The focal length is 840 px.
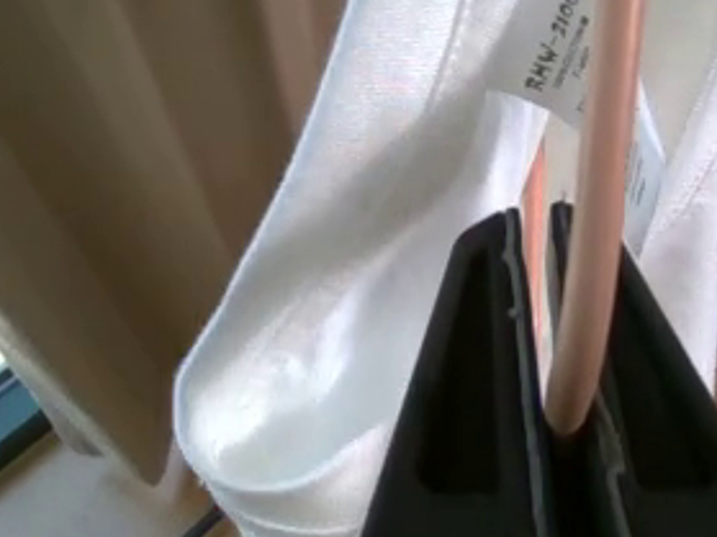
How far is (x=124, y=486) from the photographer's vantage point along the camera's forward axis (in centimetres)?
130.1

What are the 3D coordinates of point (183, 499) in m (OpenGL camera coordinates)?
(-0.254, -0.343, -1.278)

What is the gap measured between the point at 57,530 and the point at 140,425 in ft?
0.761

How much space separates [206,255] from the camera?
1103mm

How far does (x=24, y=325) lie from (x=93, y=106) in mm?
242

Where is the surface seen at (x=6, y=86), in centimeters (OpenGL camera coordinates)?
(-30.6, 16.1, -78.5)

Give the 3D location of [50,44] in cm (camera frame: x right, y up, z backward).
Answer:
(-26.6, 19.6, -77.3)

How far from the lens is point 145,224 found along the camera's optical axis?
39.53 inches

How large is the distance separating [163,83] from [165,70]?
0.015 meters

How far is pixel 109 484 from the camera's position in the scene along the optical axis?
130.8 centimetres

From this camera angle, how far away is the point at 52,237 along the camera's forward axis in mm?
930

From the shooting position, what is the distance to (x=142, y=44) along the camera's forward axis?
2.715ft

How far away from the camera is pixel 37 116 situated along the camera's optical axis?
2.704 ft

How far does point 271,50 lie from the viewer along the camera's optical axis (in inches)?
36.21

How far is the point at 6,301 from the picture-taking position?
88.0 cm
